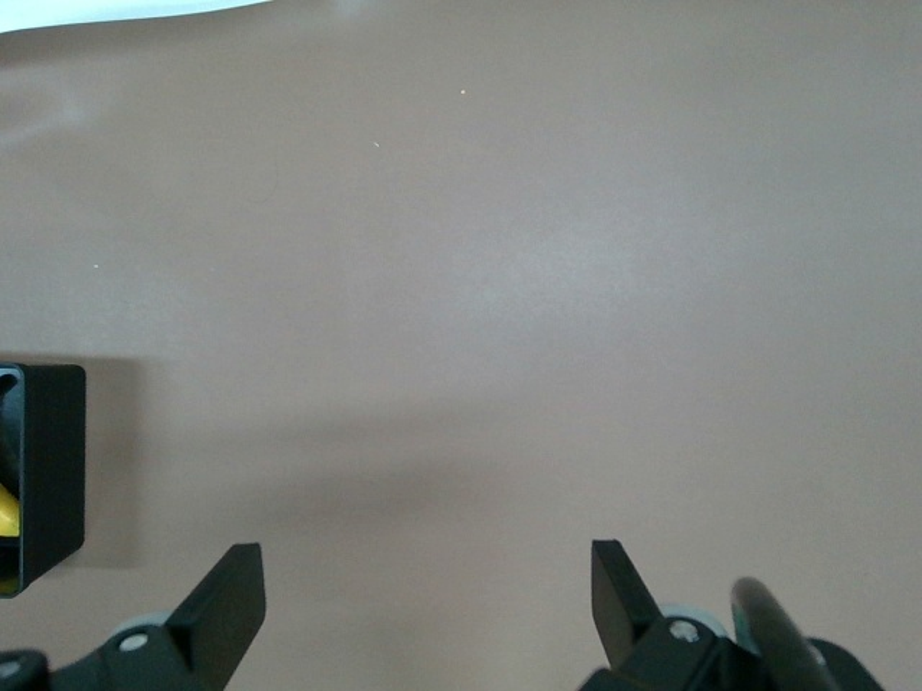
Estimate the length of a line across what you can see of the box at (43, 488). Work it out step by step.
True size ≈ 22.5 cm
Endpoints: (43, 364), (43, 575)
Size in pixels = 575 - 364 = 211 px
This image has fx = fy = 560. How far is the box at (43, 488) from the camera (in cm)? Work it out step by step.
Depth = focal length × true size / size in pixels = 560 × 22.5 / 211 = 59.7 cm
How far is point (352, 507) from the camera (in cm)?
65.4
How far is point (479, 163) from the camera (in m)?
0.636
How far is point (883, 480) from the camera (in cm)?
63.1
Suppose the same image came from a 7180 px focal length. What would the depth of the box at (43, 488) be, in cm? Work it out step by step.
Depth = focal length × true size / size in pixels = 7180 × 22.5 / 211 = 765.6 cm
